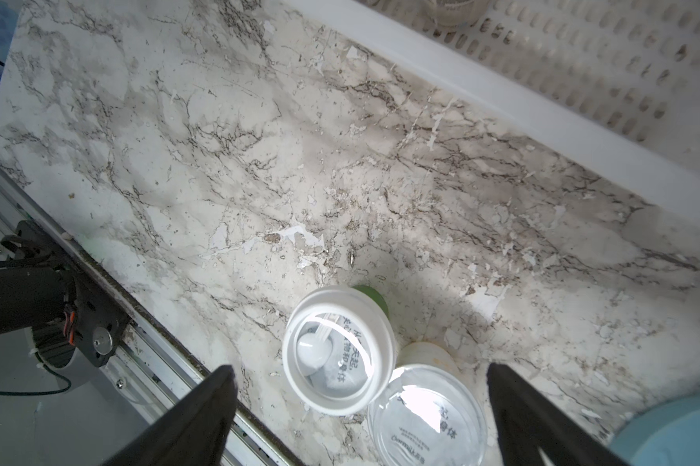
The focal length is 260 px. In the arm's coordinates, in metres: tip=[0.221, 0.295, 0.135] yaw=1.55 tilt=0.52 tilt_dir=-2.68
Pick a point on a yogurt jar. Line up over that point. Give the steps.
Yogurt jar: at (339, 340)
Going straight down, the gripper lands at: (383, 325)
Error right in the image ~ -0.026 m
Error up in the image ~ -0.009 m
Image right, in the arm's axes = (cos(yaw), sin(yaw)) = (cos(1.55), sin(1.55)) = (0.021, 1.000)
Image up, in the arm's axes = (-sin(yaw), cos(yaw)) = (-1.000, 0.021)
Move = error right * image right + error up * image up = -0.026 * (0.021, 1.000) + (-0.009) * (-1.000, 0.021) = (0.008, -0.026) m
Goal = tip + move = (0.221, 0.295) + (0.008, -0.026) = (0.229, 0.269) m
Distance to move = sqrt(0.008**2 + (-0.026)**2) = 0.027 m
Lined up before the move (within 0.02 m)? 0.027 >= 0.02, so no
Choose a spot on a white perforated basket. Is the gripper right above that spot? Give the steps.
White perforated basket: at (608, 77)
Going straight down, the gripper lands at: (383, 325)
Error right in the image ~ 0.140 m
Error up in the image ~ 0.149 m
Image right, in the arm's axes = (cos(yaw), sin(yaw)) = (cos(1.55), sin(1.55)) = (0.021, 1.000)
Image up, in the arm's axes = (-sin(yaw), cos(yaw)) = (-1.000, 0.021)
Move = error right * image right + error up * image up = 0.140 * (0.021, 1.000) + 0.149 * (-1.000, 0.021) = (-0.146, 0.143) m
Goal = tip + move = (0.221, 0.295) + (-0.146, 0.143) = (0.075, 0.438) m
Distance to move = sqrt((-0.146)**2 + 0.143**2) = 0.204 m
Lined up (within 0.02 m)? 0.204 >= 0.02, so no
